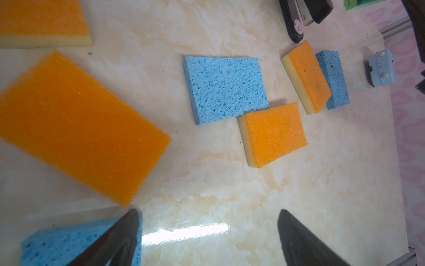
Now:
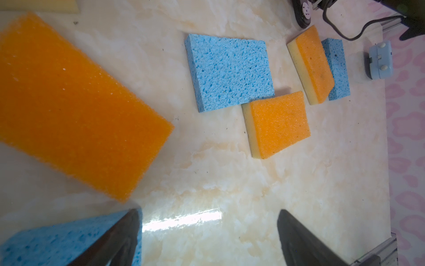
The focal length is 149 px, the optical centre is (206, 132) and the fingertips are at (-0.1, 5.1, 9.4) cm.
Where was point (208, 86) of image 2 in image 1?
[203, 101]
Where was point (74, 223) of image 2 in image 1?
[83, 225]
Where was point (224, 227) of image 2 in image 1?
[221, 234]
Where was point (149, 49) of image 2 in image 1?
[151, 71]
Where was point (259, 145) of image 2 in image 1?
[254, 154]
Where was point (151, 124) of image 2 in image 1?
[151, 136]
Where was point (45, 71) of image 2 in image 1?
[64, 95]
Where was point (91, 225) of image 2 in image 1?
[97, 227]
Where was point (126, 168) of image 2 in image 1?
[128, 176]
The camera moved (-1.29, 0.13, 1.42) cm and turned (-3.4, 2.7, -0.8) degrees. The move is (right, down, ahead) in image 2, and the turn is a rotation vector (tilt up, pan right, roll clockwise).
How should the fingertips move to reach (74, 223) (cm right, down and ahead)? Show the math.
Same point in image 1: (83, 225)
Lens distortion: small
With the camera's turn undone = (83, 225) rotated by (3.4, -2.7, 0.8) degrees = (74, 215)
Shift in y = 215 - 223 = -8 px, too small to triangulate
Depth by eye: about 10.7 cm
Right of the camera: about -9.5 cm
Down from the camera: about 6.1 cm
From the fingertips = (right, down, depth) - fingertips = (-9.5, 6.1, 10.7) - (-0.1, 5.1, 9.4) = (-9.4, 1.0, 1.3) cm
Is that point where the fingertips would close? no
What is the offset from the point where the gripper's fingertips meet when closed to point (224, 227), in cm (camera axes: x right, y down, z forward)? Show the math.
Same point in image 1: (221, 234)
Lens distortion: small
With the camera's turn undone = (221, 234) rotated by (3.4, -2.7, 0.8) degrees = (212, 221)
Shift in x = 212 - 224 = -12 px
Pixels from centre = 212 - 206 = 6 px
Depth = (focal length * move right - pixels from centre * move ahead) / shift = (149 * (-1.29) - 6 * 1.42) / (-12) = (-192.21 - 8.52) / (-12) = -200.73 / (-12) = 16.7 cm
Right of the camera: about 2.0 cm
Down from the camera: about 9.9 cm
From the fingertips = (right, down, depth) - fingertips = (2.0, 9.9, 16.7) - (-0.1, 5.1, 9.4) = (2.1, 4.8, 7.3) cm
Is that point where the fingertips would close? no
